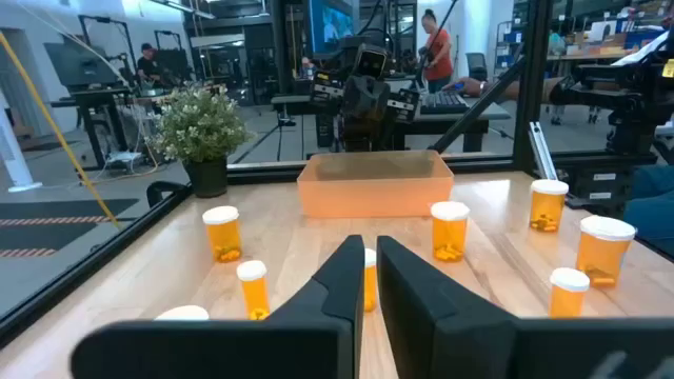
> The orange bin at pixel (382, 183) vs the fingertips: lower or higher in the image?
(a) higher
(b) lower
(a) higher
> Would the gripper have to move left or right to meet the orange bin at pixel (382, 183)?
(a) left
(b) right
(b) right
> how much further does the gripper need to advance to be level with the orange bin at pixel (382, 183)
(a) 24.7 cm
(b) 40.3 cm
(b) 40.3 cm
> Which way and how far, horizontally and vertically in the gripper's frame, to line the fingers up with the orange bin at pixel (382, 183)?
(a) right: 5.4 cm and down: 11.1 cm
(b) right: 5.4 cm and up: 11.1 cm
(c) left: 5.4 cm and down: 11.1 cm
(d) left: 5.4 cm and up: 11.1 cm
(a) right: 5.4 cm and down: 11.1 cm
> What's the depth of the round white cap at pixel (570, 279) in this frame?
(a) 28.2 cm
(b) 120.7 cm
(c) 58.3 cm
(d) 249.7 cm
(a) 28.2 cm
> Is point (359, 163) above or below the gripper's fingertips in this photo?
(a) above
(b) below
(a) above
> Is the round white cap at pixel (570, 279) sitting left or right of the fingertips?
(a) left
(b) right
(b) right
